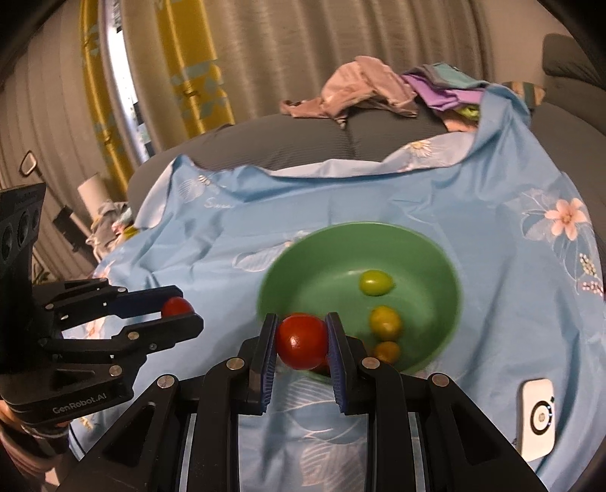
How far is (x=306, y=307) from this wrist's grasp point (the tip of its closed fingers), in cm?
17.0

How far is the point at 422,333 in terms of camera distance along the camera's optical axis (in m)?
0.23

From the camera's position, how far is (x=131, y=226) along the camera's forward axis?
709 mm

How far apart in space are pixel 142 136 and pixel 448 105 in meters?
1.35

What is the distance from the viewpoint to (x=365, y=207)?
456 mm

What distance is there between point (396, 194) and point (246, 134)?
43.8cm

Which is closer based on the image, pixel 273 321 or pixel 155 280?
pixel 273 321

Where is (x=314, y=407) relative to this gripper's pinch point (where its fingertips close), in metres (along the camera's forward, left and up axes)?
(0.073, -0.012, -0.114)

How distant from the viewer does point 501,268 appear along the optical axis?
26.6 centimetres

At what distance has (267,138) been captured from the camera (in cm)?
56.3

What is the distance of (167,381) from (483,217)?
0.55 m

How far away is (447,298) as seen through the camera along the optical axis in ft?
0.68

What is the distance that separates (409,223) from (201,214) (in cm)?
51.7

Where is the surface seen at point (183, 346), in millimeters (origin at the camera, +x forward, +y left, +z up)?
(292, 172, -127)

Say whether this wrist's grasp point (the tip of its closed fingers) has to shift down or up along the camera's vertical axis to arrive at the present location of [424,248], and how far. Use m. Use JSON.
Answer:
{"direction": "up", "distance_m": 0.049}

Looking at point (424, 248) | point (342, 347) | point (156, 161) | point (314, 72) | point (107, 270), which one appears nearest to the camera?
point (342, 347)

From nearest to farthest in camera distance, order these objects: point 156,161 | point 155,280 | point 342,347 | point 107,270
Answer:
point 342,347 < point 155,280 < point 107,270 < point 156,161

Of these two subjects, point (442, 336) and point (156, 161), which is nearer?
point (442, 336)

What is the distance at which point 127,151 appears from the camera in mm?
826

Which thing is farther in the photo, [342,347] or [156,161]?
[156,161]

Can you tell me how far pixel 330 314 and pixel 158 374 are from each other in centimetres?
29.4

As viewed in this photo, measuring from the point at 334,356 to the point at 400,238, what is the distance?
222 millimetres

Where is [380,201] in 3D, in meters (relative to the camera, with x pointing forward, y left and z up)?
(0.459, -0.163, 0.120)

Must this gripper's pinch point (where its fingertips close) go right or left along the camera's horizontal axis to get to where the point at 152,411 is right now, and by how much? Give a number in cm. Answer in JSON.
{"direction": "left", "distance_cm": 4.9}

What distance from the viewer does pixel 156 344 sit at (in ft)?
0.35

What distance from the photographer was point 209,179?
1.819 ft

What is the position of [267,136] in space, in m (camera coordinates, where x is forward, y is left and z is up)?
(0.564, 0.094, 0.332)
